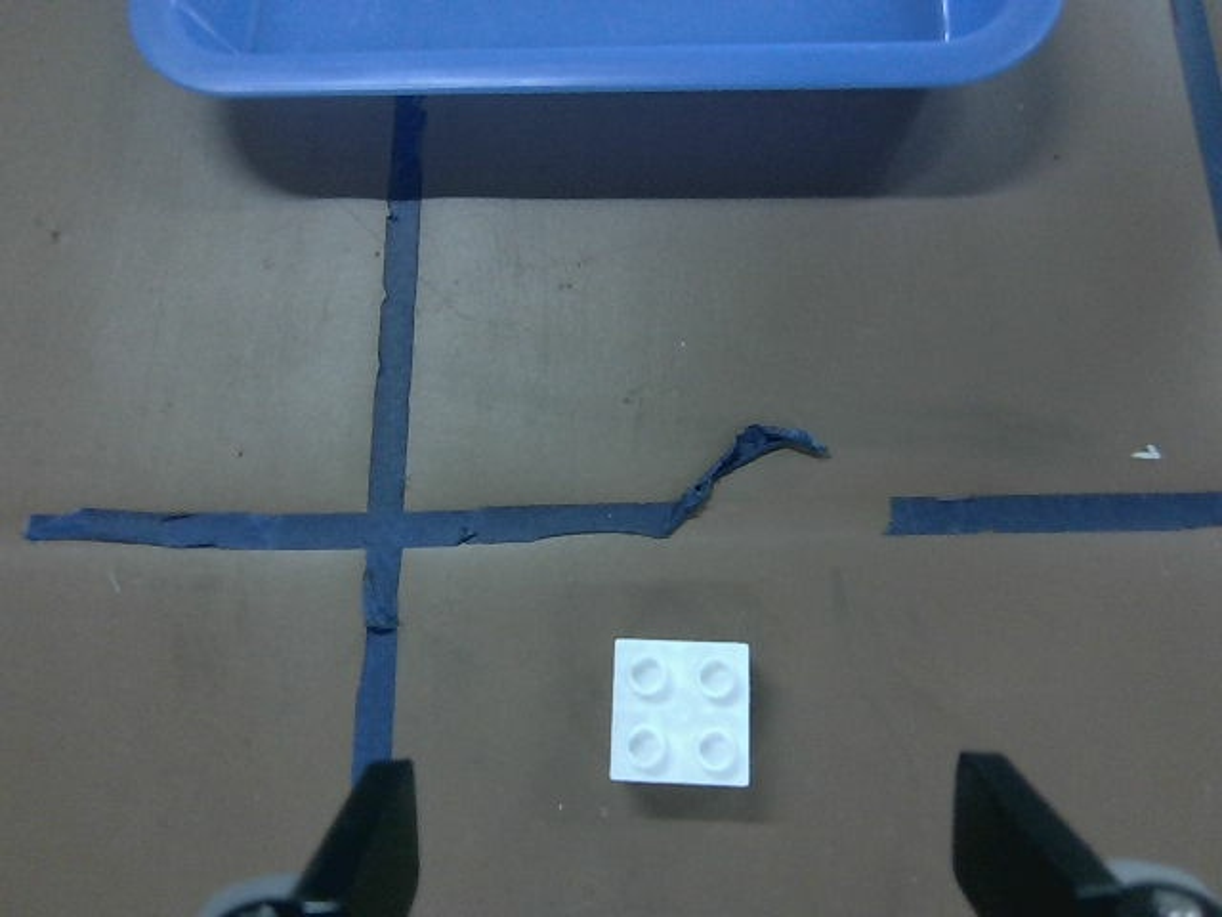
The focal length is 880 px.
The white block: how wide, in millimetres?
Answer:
31 mm
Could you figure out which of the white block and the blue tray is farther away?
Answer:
The blue tray
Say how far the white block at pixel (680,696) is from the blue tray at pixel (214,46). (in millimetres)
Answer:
232 mm
